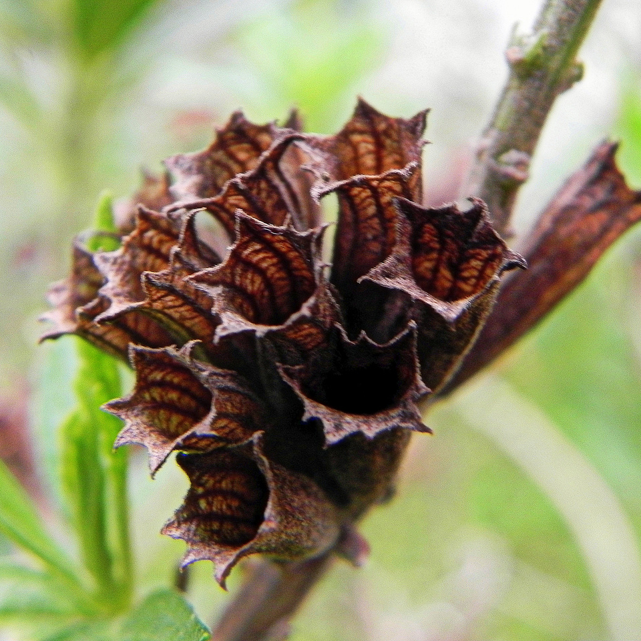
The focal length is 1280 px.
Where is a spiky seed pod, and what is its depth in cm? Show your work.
Position in the image: (284, 328)
Edges: (184, 562), (384, 116)
Apparent size = √((384 - 184)² + (562 - 116)²) = 489 px
True size ≈ 2.4 cm
Depth = focal length × true size / apparent size = 1280 × 2.4 / 489 = 6.3 cm
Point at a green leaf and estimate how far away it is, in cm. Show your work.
Position in the image: (98, 476)
Edges: (83, 341), (114, 606)
Apparent size = √((114 - 83)² + (606 - 341)²) = 267 px
True size ≈ 1.6 cm
Depth = focal length × true size / apparent size = 1280 × 1.6 / 267 = 7.7 cm
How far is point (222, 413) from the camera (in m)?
0.061
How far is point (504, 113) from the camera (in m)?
0.065
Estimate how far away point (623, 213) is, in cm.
7.0
